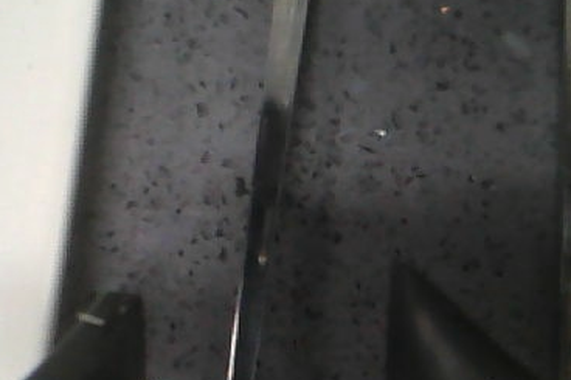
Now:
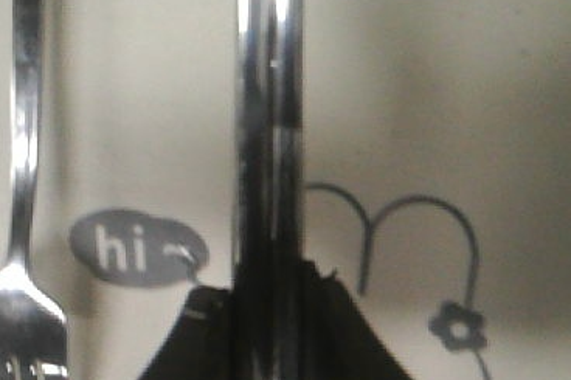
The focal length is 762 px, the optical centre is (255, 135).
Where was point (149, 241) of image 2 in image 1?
out of view
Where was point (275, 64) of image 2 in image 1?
out of view
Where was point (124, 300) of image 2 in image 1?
out of view
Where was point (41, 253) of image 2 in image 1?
out of view
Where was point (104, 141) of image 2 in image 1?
out of view
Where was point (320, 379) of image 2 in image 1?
on the gripper
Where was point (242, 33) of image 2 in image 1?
out of view
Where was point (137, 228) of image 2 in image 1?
out of view
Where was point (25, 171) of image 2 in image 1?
out of view
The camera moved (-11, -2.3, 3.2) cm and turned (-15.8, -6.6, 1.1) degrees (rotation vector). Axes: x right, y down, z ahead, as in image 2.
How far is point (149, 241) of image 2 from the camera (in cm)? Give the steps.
In image 1: out of view, so can't triangulate
Depth ≈ 17.1 cm
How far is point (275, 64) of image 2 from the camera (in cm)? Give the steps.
In image 1: out of view, so can't triangulate
Depth ≈ 11.2 cm
